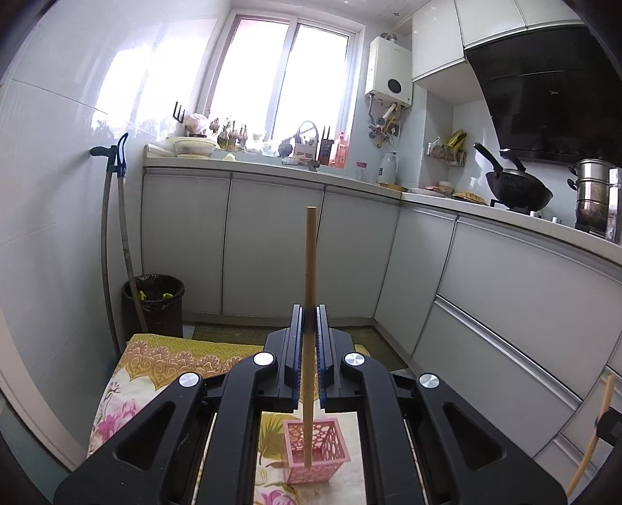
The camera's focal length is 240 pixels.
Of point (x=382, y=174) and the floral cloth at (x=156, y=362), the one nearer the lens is the floral cloth at (x=156, y=362).
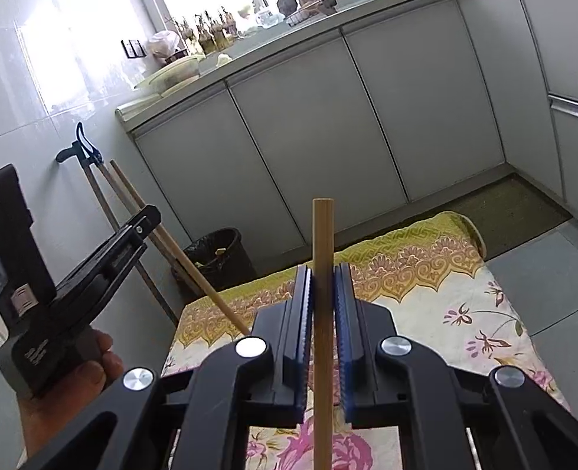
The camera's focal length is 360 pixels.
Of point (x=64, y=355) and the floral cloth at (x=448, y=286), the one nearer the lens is point (x=64, y=355).
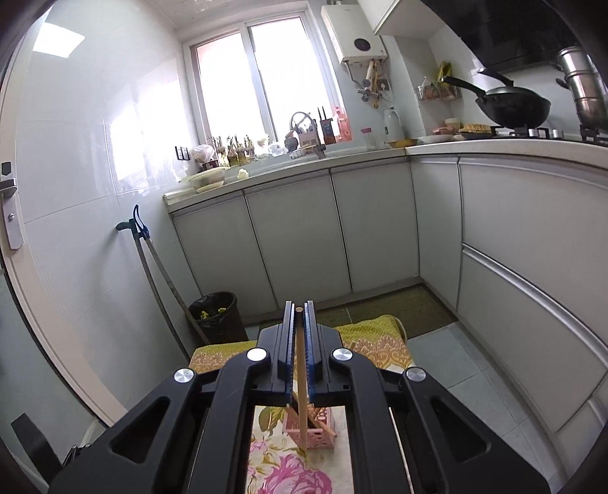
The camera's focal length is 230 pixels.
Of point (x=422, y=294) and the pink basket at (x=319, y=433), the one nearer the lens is the pink basket at (x=319, y=433).
